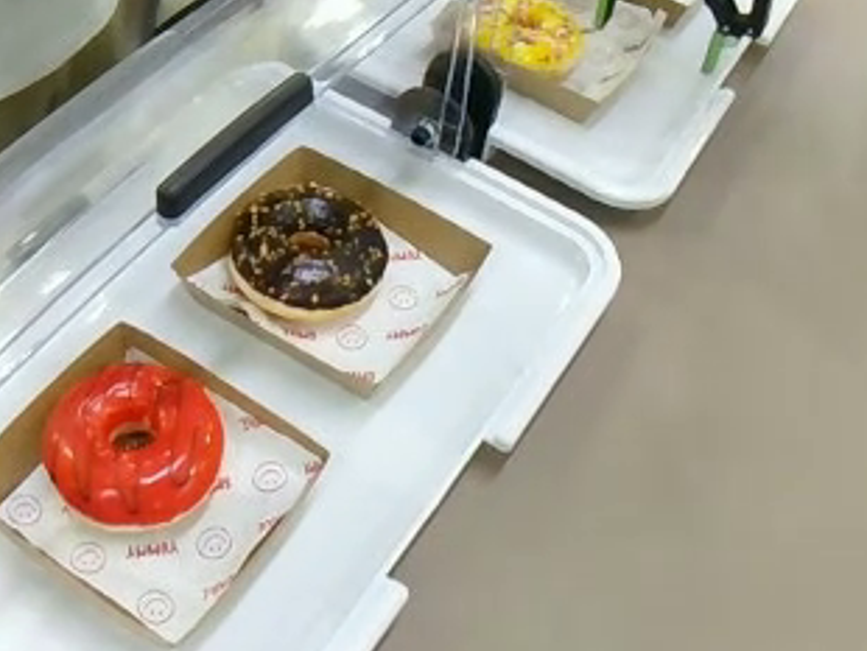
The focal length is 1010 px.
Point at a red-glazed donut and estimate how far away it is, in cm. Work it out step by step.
Position in the image: (132, 437)
Opposite edges: (46, 445), (222, 445)
Size in the image = 222 - 46 = 176 px
Real size ≈ 8.9 cm
Distance from the camera = focal length * real size / size in the image = 1010 * 8.9 / 176 = 51.1 cm
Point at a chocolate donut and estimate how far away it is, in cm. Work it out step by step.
Position in the image: (309, 250)
Opposite edges: (237, 219), (375, 288)
Size in the image = sqrt((375 - 237)^2 + (288 - 219)^2) = 154 px
Real size ≈ 9.0 cm
Distance from the camera = focal length * real size / size in the image = 1010 * 9.0 / 154 = 59.0 cm
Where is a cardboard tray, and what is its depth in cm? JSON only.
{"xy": [432, 233], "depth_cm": 60.9}
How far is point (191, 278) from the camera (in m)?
0.564
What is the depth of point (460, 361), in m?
0.579
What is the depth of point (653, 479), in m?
0.567
